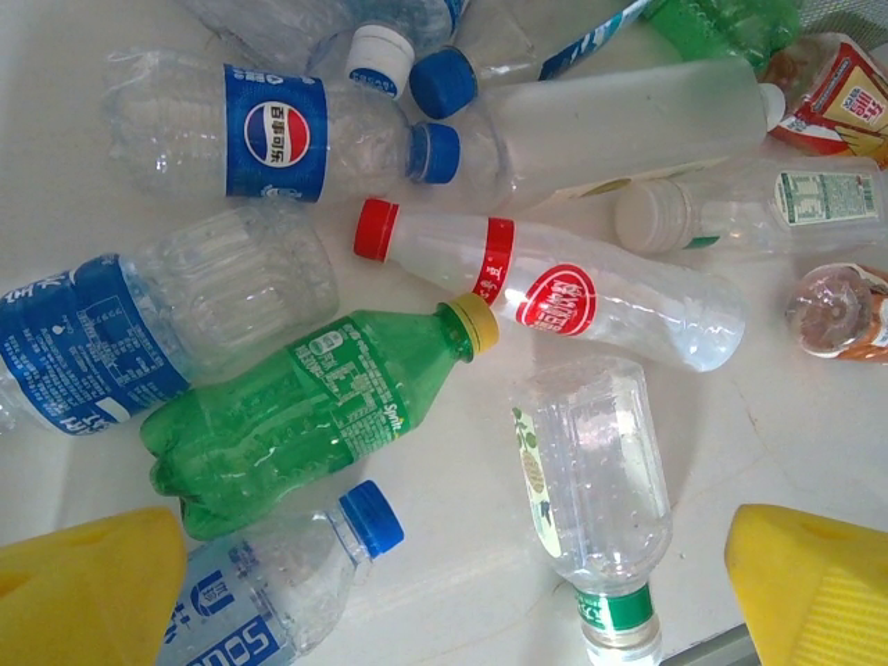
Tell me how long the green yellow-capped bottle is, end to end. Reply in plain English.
I make the green yellow-capped bottle about 6.3 inches.
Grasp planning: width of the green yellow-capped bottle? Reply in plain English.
That'd be about 2.2 inches.
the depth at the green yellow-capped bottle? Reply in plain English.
That's 8.6 inches.
